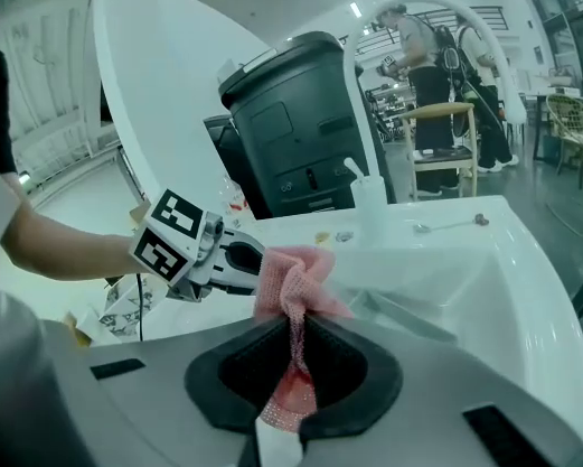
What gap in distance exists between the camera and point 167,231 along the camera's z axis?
0.141m

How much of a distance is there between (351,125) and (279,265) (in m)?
0.590

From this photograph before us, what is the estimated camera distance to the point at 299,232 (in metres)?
0.446

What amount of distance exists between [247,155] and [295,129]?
10.86 inches

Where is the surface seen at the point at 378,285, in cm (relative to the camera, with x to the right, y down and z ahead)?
(17.8, 10.7, 31.5)

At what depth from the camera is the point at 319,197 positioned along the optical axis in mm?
673

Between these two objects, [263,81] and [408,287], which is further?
[263,81]

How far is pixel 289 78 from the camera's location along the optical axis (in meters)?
0.461

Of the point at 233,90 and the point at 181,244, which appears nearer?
the point at 181,244

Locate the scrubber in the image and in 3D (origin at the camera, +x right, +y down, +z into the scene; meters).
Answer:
[294,270], at (0.002, 0.024, 0.109)

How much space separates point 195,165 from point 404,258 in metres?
0.627

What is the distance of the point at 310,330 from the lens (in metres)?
0.096

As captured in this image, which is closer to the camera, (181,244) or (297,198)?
(181,244)

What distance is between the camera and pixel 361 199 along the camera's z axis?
261 millimetres

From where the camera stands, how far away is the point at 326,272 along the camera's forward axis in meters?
0.115

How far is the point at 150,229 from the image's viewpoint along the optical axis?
0.131 metres

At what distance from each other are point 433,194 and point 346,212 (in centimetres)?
140.6

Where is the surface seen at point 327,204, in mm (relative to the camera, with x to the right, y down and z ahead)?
(147, -120, 676)
